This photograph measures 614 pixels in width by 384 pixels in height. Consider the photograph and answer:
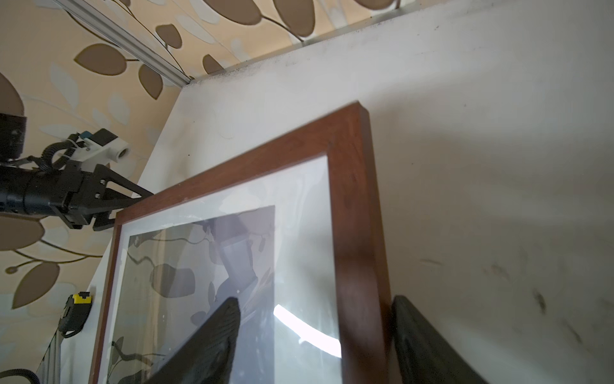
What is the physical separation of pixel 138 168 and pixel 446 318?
2.682 feet

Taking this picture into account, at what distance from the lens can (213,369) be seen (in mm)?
77

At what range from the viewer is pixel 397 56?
0.212 metres

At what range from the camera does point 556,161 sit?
0.121 metres

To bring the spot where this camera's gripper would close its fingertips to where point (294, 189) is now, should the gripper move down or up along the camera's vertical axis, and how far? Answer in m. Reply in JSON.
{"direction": "up", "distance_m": 0.050}

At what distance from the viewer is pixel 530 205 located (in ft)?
0.398

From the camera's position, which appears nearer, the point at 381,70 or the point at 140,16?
the point at 381,70

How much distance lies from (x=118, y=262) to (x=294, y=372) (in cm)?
24.5

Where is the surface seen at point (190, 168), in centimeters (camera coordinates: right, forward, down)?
(-23.9, 41.3, -3.5)

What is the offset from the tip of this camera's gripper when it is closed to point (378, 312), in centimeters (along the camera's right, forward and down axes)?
(2.4, -1.7, -0.8)

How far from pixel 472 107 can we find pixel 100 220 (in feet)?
1.684

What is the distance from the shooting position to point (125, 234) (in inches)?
9.34

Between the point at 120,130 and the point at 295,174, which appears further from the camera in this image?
the point at 120,130

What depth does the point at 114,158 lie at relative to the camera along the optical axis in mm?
367

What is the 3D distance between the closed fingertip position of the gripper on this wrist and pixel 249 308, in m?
0.046

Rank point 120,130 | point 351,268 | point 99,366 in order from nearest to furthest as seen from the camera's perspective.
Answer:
point 351,268, point 99,366, point 120,130

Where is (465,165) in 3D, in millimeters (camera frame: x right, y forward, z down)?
(103, 147, -14)

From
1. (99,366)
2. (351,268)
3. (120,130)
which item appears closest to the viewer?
(351,268)

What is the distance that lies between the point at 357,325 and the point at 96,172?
40.4 centimetres

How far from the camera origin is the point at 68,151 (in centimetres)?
32.0

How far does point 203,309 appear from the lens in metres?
0.154

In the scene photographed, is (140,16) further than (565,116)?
Yes

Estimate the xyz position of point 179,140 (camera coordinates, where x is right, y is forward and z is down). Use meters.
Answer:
(-0.314, 0.501, -0.102)

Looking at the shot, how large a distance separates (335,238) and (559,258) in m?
0.117

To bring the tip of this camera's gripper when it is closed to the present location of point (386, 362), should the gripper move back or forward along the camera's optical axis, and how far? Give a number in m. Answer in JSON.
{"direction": "back", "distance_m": 0.020}

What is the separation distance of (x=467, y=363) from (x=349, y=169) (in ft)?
0.230

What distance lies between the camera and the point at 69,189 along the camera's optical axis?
0.941 feet
